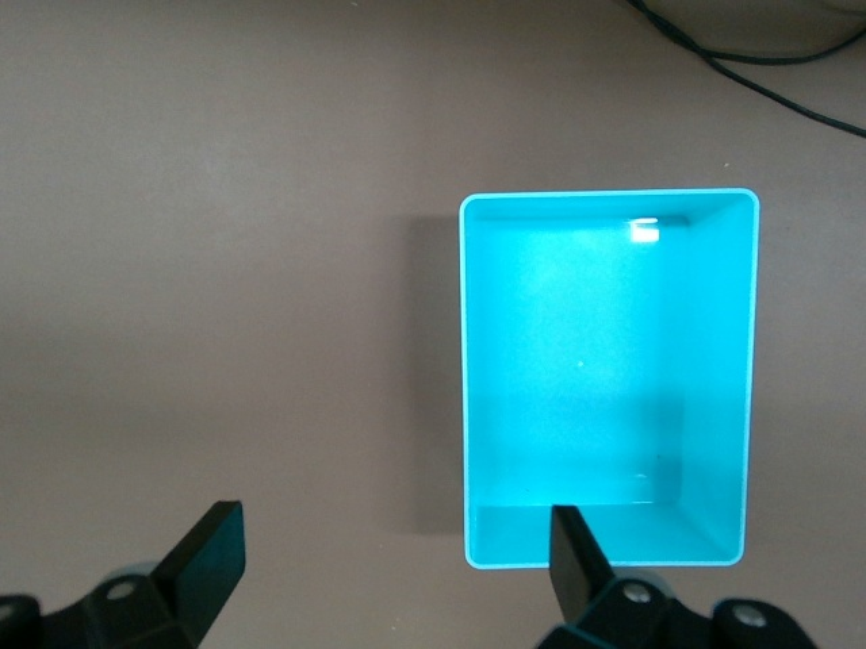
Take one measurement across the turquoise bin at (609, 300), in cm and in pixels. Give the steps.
Real span ≈ 25.6 cm
Edges: (463, 380), (750, 376)
Span in pixels = √((750 − 463)² + (380 − 376)²) = 287 px
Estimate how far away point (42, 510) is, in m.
0.567
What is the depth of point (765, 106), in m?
0.504
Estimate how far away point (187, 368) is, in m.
0.546
